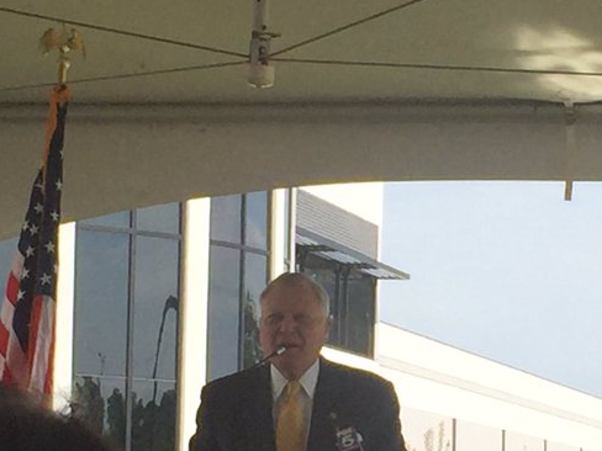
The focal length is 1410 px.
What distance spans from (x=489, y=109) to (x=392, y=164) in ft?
1.20

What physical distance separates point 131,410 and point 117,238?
7.50 feet

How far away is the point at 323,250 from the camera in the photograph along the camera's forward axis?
26.3 meters

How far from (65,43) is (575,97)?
62.2 inches

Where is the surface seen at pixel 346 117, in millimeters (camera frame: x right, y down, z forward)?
(150, -355, 4659)

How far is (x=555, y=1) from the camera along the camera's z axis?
3794 mm

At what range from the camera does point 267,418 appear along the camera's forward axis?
402 centimetres

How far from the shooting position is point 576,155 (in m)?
4.54

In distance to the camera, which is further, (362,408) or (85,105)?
(85,105)

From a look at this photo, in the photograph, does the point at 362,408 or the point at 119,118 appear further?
the point at 119,118

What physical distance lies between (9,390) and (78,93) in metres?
4.30

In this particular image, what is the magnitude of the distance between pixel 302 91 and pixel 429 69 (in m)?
0.47

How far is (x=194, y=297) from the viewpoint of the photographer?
20002mm

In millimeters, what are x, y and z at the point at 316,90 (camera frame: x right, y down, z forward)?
(52, -434, 4562)

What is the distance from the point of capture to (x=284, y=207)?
22.3 m

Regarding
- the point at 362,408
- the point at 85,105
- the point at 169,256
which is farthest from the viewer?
the point at 169,256

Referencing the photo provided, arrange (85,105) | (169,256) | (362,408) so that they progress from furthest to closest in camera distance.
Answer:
(169,256), (85,105), (362,408)

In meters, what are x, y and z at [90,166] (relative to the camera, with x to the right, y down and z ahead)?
(-0.71, -0.20, 4.90)

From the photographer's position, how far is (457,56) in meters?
4.21

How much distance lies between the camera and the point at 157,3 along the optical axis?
401 cm

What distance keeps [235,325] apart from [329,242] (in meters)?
5.87

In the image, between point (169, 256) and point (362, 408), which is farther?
point (169, 256)

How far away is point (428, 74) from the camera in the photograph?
4.37m
